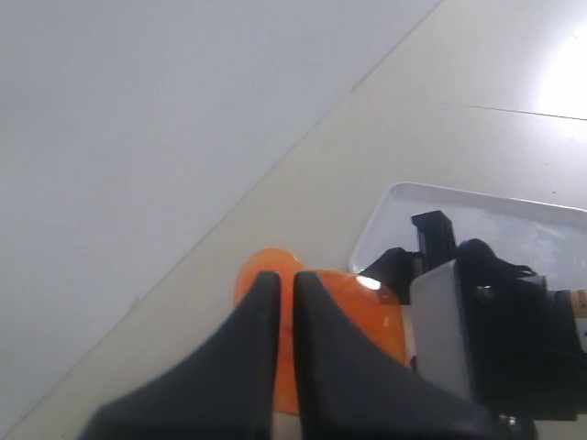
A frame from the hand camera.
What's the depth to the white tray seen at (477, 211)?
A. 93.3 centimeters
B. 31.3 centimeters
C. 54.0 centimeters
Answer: C. 54.0 centimeters
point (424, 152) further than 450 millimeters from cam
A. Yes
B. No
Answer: A. Yes
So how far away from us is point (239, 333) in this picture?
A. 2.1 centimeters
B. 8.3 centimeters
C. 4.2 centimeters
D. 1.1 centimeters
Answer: B. 8.3 centimeters
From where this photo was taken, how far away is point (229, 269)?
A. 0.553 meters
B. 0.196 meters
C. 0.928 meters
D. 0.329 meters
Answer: A. 0.553 meters
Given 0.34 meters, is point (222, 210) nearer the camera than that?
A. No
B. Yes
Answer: A. No
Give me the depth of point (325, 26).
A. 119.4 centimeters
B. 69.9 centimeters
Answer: B. 69.9 centimeters
